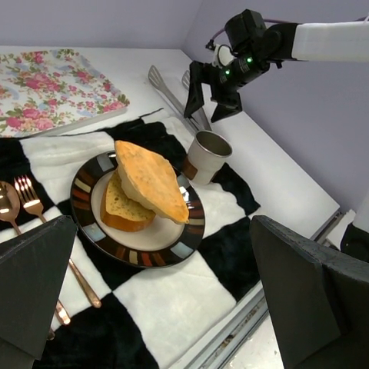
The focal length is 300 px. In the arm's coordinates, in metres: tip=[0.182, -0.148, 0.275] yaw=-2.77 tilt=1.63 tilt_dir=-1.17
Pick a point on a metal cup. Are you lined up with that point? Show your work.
Metal cup: at (207, 154)
Where the gripper would land if it went straight down: (72, 353)
Offset right in the image ≈ 0.154 m
Offset up in the image ≈ 0.319 m
Image right, in the arm's axes = (cos(yaw), sin(yaw)) = (cos(-2.77), sin(-2.77)) = (-0.932, -0.363)
Image up, in the arm's axes = (-sin(yaw), cos(yaw)) = (0.363, -0.932)
Move = offset right × image right + offset up × image up = 0.154 × (-0.932, -0.363) + 0.319 × (0.363, -0.932) = (-0.028, -0.353) m
New position = tip + move = (0.182, -0.148) + (-0.028, -0.353) = (0.154, -0.501) m
Length of the move = √((-0.028)² + (-0.353)²) = 0.354 m
Lined up (within 0.02 m)? 0.354 ≥ 0.02, so no
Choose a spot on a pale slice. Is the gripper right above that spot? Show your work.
Pale slice: at (123, 211)
Where the gripper would land if it went straight down: (72, 353)
Offset right in the image ≈ 0.030 m
Offset up in the image ≈ 0.186 m
Image right, in the arm's axes = (cos(yaw), sin(yaw)) = (cos(-2.77), sin(-2.77)) = (-0.932, -0.363)
Image up, in the arm's axes = (-sin(yaw), cos(yaw)) = (0.363, -0.932)
Move = offset right × image right + offset up × image up = 0.030 × (-0.932, -0.363) + 0.186 × (0.363, -0.932) = (0.040, -0.184) m
New position = tip + move = (0.182, -0.148) + (0.040, -0.184) = (0.222, -0.332) m
Length of the move = √(0.040² + (-0.184)²) = 0.188 m
Lined up (within 0.02 m)? 0.188 ≥ 0.02, so no
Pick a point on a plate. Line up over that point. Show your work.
Plate: at (178, 246)
Where the gripper would land if it went straight down: (72, 353)
Offset right in the image ≈ 0.124 m
Offset up in the image ≈ 0.160 m
Image right, in the arm's axes = (cos(yaw), sin(yaw)) = (cos(-2.77), sin(-2.77)) = (-0.932, -0.363)
Image up, in the arm's axes = (-sin(yaw), cos(yaw)) = (0.363, -0.932)
Move = offset right × image right + offset up × image up = 0.124 × (-0.932, -0.363) + 0.160 × (0.363, -0.932) = (-0.057, -0.194) m
New position = tip + move = (0.182, -0.148) + (-0.057, -0.194) = (0.125, -0.342) m
Length of the move = √((-0.057)² + (-0.194)²) = 0.202 m
Lined up before the move (within 0.02 m)? 0.202 ≥ 0.02, so no
